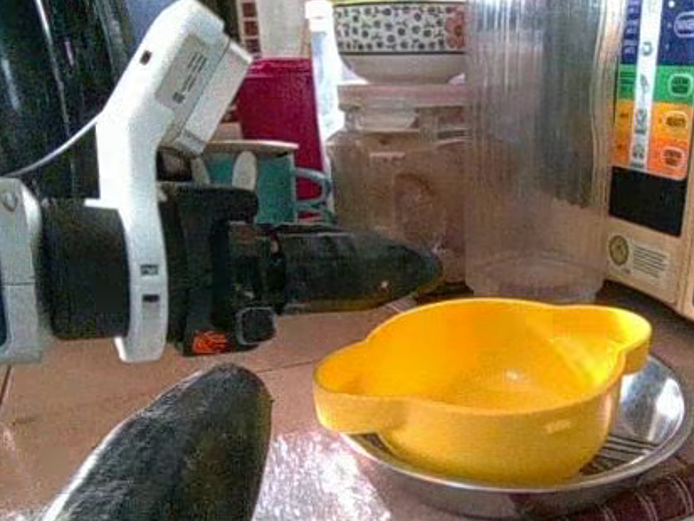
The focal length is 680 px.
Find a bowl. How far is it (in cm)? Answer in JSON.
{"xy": [489, 384], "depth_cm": 32.5}
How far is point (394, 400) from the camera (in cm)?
24.2
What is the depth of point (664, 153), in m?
0.388
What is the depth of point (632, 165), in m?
0.414
